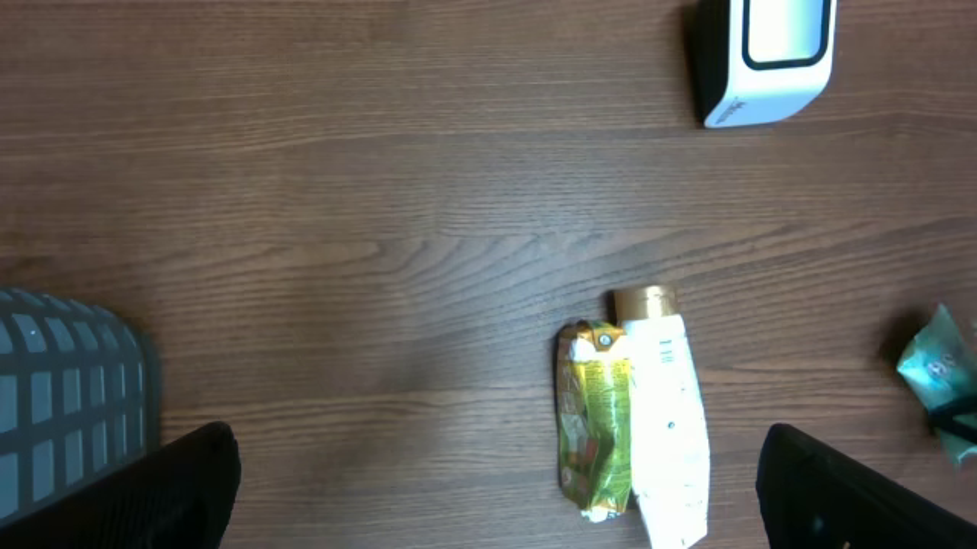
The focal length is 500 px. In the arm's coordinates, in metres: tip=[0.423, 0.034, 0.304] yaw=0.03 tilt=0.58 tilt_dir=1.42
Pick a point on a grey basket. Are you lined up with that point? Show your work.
Grey basket: at (80, 366)
Where the gripper would land: (446, 360)
Gap right in the picture ≈ -0.212 m
Gap up in the picture ≈ 0.001 m
Picture right, in the arm's axes = (cos(yaw), sin(yaw)) = (cos(0.03), sin(0.03)) = (1.000, 0.030)
Picture up, in the arm's axes = (-sin(yaw), cos(yaw)) = (-0.030, 1.000)
Move = gap right · picture right + gap up · picture up = -0.212 · (1.000, 0.030) + 0.001 · (-0.030, 1.000) = (-0.212, -0.005) m
Goal = tip + move = (0.423, 0.034) + (-0.212, -0.005) = (0.211, 0.029) m
Distance to move = √((-0.212)² + (-0.005)²) = 0.212 m
Lined up (within 0.02 m)? 0.212 ≥ 0.02, so no
